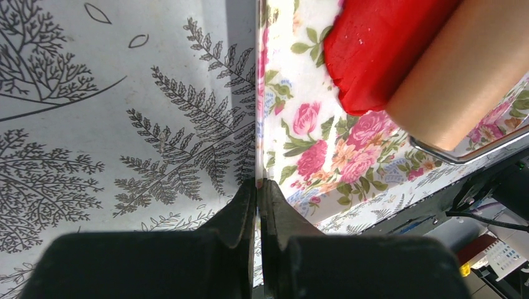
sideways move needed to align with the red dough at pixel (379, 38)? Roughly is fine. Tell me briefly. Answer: That's 5 cm to the right.
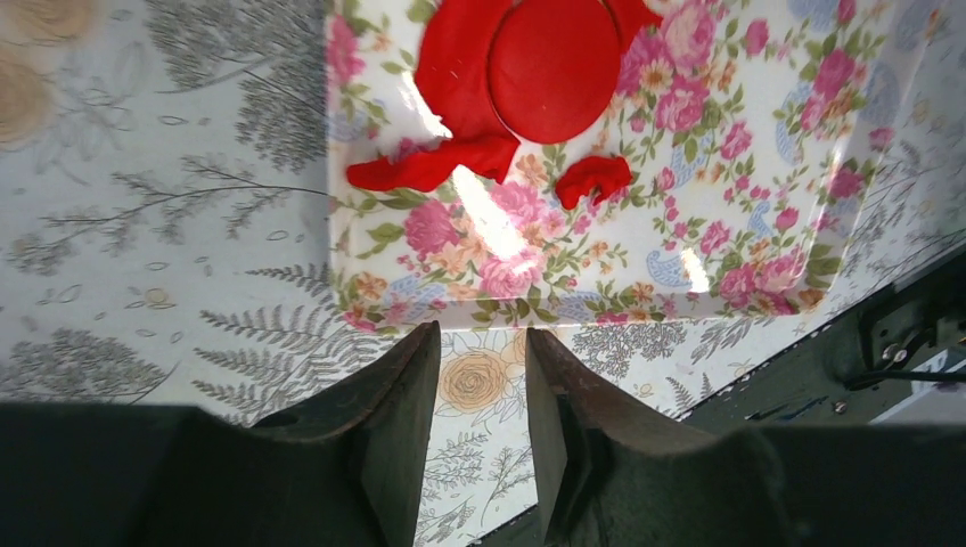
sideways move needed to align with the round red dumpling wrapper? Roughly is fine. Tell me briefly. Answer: That's 3 cm to the right.
